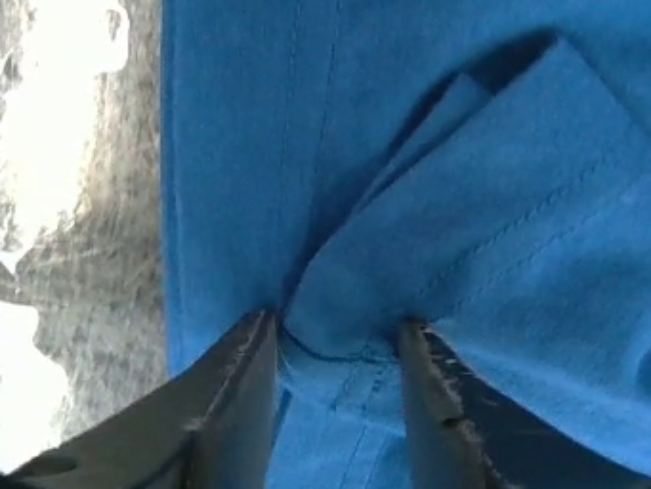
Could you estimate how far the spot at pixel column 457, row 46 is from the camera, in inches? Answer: 4.8 inches
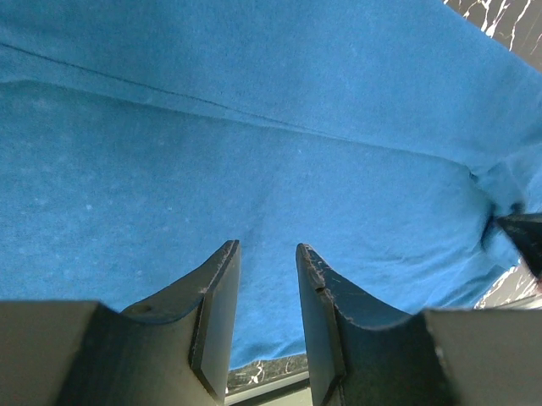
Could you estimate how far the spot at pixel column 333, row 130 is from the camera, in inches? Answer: 8.7 inches
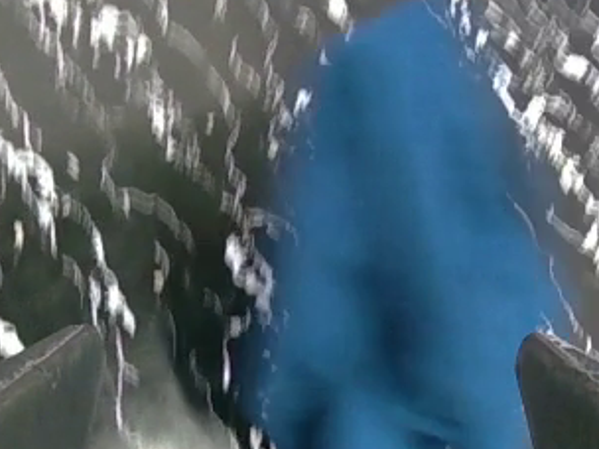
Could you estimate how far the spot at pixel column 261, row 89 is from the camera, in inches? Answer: 22.8 inches
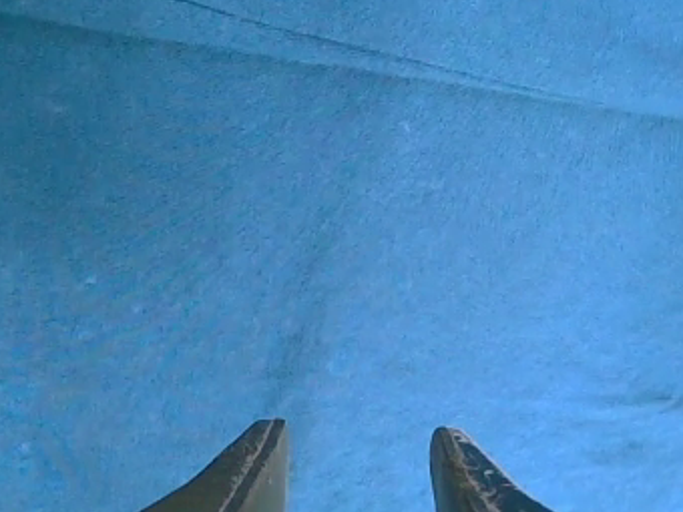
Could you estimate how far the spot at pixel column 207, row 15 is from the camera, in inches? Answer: 7.0 inches
